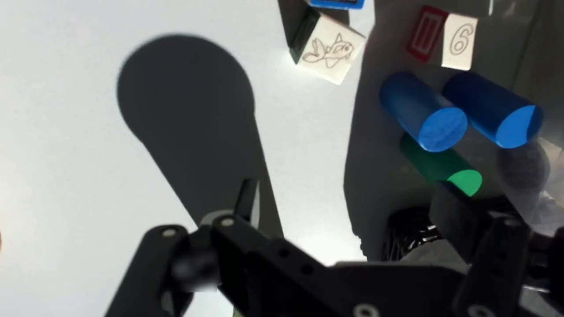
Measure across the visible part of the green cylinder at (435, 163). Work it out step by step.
Real size ≈ 5.7 cm
Opposite edges: (403, 153), (482, 179)
Apparent size = sqrt((482 - 403)^2 + (179 - 153)^2) = 83 px
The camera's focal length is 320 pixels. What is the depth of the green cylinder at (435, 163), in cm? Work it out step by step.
Depth = focal length * real size / apparent size = 320 * 5.7 / 83 = 22.0 cm
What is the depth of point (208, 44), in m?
0.20
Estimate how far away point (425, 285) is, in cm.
8.7
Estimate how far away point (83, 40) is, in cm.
18.7
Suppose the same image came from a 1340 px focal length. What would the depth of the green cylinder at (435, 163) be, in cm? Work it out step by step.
Depth = focal length * real size / apparent size = 1340 * 5.7 / 83 = 92.0 cm
